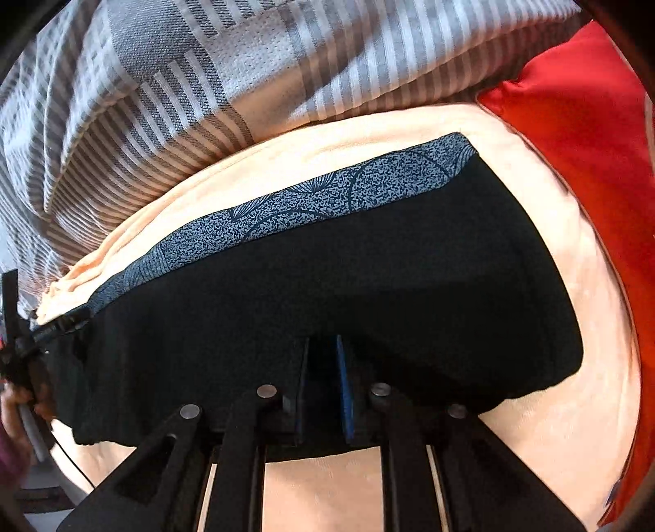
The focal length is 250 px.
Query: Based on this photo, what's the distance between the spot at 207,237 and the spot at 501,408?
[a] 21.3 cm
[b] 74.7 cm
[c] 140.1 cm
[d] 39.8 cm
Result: [a] 21.3 cm
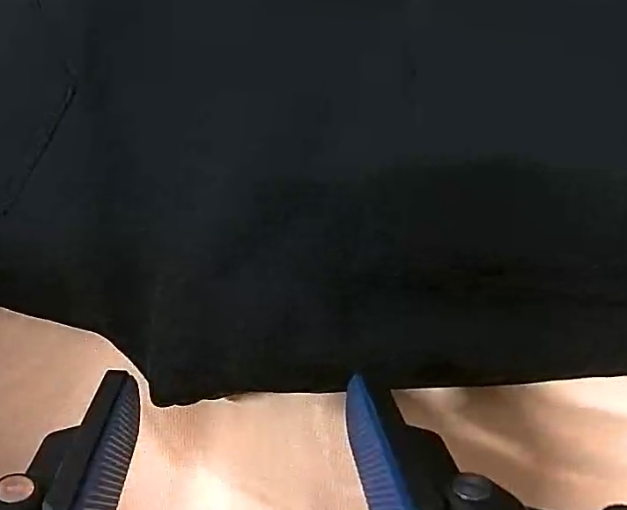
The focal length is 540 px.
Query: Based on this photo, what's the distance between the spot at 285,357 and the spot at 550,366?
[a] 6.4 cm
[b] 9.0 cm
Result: [b] 9.0 cm
